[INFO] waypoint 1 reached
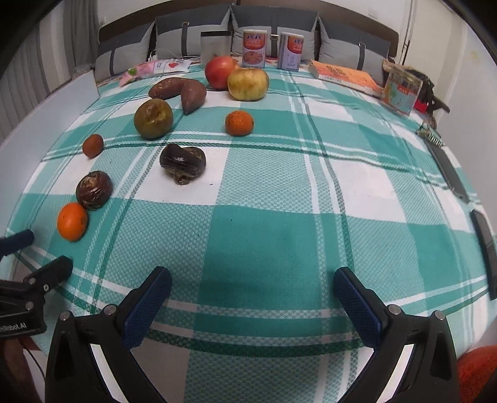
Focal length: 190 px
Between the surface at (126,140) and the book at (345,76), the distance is 0.551m.
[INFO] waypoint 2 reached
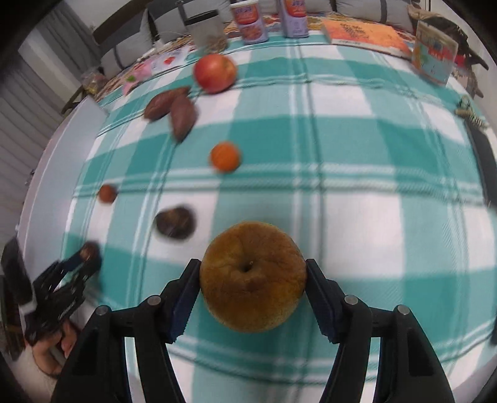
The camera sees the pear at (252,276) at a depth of 0.090m.
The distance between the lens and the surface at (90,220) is 0.242m.
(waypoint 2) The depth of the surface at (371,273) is 0.129m.
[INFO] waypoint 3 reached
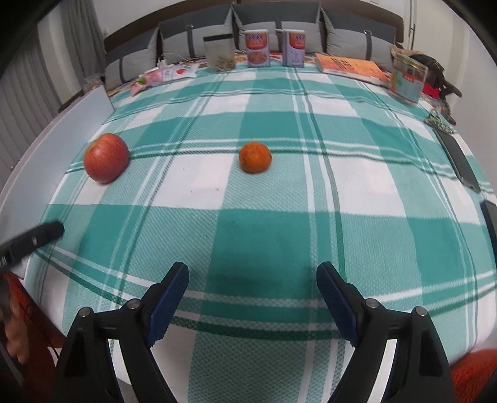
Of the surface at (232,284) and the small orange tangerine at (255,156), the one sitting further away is the small orange tangerine at (255,156).
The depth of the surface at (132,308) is 0.066m.
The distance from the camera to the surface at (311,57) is 0.830m.
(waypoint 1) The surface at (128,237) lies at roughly 0.121m from the camera.
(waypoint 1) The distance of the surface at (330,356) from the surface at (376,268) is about 0.072m.
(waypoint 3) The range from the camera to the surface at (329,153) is 0.194m.
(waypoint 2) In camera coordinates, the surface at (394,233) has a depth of 0.133m.
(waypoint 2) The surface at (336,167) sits 0.167m from the camera.
